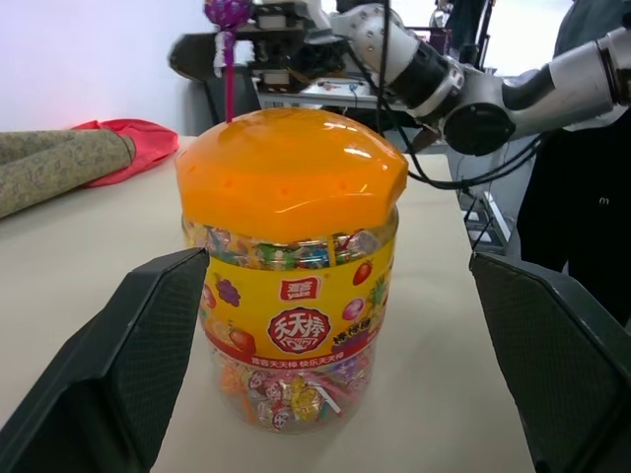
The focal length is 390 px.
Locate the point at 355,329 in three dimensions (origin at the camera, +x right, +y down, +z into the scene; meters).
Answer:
(0.022, 0.049, 0.208)

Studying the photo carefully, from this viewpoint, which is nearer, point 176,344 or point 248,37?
point 176,344

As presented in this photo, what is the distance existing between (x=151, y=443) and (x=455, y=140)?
37.6 cm

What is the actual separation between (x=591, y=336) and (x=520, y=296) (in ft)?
0.062

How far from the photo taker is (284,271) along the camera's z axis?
0.581 feet

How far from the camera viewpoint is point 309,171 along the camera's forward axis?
0.175 metres

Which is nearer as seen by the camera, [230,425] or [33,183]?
[230,425]

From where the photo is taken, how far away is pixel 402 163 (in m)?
0.203

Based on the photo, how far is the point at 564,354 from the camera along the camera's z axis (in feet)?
0.215

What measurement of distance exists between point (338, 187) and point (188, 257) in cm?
9.6

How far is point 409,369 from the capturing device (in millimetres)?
292

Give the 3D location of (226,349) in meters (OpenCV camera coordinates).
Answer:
(-0.049, 0.063, 0.218)

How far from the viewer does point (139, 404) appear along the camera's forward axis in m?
0.063

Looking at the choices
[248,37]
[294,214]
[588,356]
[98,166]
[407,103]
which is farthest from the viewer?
[98,166]

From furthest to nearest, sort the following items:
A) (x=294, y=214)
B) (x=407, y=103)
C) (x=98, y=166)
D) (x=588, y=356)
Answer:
1. (x=98, y=166)
2. (x=407, y=103)
3. (x=294, y=214)
4. (x=588, y=356)

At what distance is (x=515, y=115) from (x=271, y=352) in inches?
12.06

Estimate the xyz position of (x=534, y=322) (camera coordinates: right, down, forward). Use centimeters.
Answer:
(4.2, 1.6, 7.4)

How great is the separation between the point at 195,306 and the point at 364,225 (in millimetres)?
106

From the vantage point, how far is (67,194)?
1.848ft

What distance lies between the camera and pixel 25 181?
0.492 m

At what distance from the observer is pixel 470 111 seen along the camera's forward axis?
1.165ft

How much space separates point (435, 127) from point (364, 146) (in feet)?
0.741

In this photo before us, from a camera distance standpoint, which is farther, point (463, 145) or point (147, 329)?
point (463, 145)
